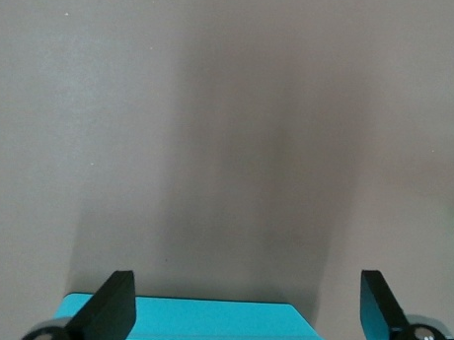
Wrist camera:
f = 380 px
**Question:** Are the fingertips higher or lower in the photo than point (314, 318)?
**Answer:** higher

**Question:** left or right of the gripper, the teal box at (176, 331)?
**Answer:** left

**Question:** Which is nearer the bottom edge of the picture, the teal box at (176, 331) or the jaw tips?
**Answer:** the teal box at (176, 331)

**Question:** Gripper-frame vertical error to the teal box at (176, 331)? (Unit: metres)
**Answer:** 0.181 m down

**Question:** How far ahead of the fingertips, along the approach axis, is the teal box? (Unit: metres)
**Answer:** 0.244 m

